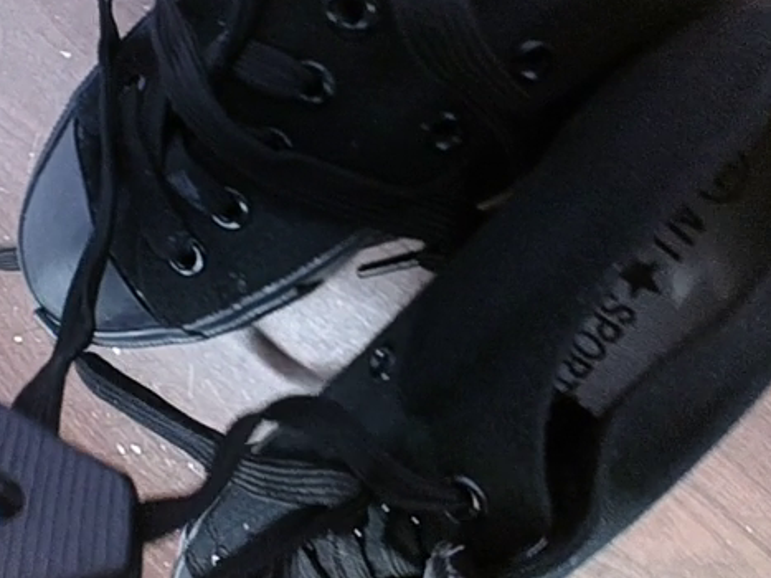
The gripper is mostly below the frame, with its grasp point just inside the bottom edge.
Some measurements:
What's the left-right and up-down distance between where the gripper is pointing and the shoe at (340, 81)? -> 0.4 centimetres to the left; 7.8 centimetres up
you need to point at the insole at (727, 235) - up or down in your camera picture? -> up
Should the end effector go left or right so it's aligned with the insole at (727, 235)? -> right
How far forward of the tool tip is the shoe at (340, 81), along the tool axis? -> 3.8 centimetres
